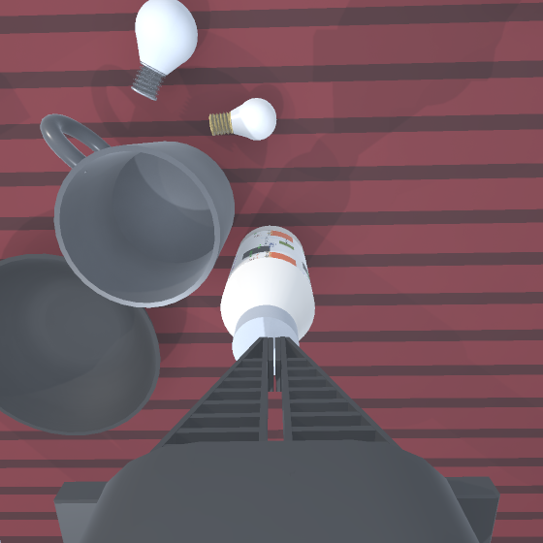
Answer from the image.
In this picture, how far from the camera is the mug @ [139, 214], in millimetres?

295 mm.

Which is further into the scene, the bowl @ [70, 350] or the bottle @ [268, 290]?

The bowl.

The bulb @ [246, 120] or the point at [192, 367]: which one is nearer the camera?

The bulb @ [246, 120].

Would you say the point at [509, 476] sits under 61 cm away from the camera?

Yes.

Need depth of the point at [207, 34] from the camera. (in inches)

10.2 in.

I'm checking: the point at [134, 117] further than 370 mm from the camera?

No.

